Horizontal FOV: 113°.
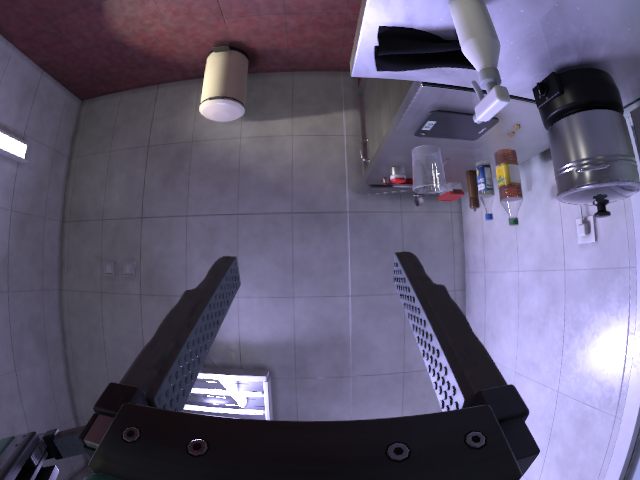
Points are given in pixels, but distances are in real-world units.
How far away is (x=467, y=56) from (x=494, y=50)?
42 mm

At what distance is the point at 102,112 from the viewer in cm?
176.7

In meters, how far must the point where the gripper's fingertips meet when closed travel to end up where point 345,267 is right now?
1.559

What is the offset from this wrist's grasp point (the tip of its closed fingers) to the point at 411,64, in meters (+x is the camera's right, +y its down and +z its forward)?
(0.178, -0.352, 0.377)

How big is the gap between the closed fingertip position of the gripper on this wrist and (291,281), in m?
1.553

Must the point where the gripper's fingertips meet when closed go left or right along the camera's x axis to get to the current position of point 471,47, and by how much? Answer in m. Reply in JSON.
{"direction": "right", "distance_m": 0.212}

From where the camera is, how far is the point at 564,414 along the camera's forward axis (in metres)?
0.805

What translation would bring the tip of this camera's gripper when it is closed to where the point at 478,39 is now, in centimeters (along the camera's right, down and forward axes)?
(21.9, -28.9, 18.1)

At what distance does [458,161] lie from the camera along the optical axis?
1.184 meters

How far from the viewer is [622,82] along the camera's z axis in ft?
1.559

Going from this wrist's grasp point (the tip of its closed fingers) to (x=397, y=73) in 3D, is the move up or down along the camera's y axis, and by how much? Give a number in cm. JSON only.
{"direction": "up", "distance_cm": 37.2}

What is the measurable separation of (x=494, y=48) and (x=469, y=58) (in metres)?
0.041

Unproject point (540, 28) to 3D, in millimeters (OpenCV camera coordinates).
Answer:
(399, -382, 403)

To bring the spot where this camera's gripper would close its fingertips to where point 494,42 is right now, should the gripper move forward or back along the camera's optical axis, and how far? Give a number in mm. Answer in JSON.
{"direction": "forward", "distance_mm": 178}

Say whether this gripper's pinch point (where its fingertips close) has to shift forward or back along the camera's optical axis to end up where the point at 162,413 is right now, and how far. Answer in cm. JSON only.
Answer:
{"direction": "back", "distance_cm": 11.1}

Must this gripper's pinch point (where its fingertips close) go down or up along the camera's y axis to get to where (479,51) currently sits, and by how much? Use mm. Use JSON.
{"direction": "up", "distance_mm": 273}

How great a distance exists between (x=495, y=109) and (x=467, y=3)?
0.174m

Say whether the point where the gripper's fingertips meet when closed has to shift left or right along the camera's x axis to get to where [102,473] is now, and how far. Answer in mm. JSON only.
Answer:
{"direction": "left", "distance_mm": 39}

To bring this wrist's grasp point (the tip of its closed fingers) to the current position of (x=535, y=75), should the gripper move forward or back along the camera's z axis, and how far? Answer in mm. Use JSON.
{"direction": "forward", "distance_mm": 385}

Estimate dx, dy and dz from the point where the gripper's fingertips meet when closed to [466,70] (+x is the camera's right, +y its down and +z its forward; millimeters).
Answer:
(317, -379, 416)
